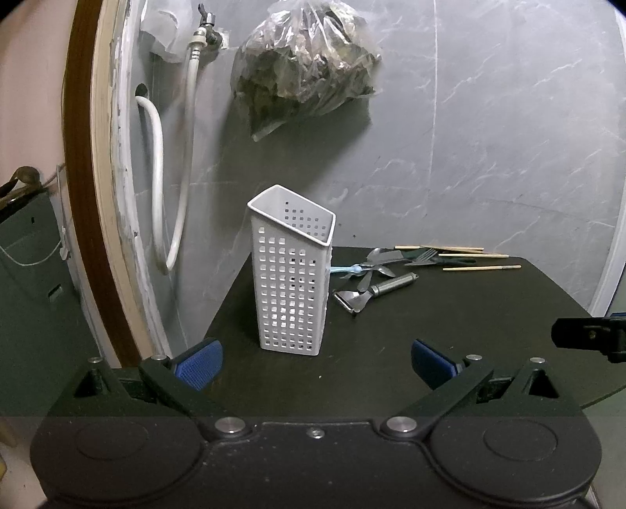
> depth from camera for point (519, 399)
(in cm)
It's roughly 5.8 centimetres from the lens.
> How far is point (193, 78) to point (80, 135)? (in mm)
approx 269 millimetres
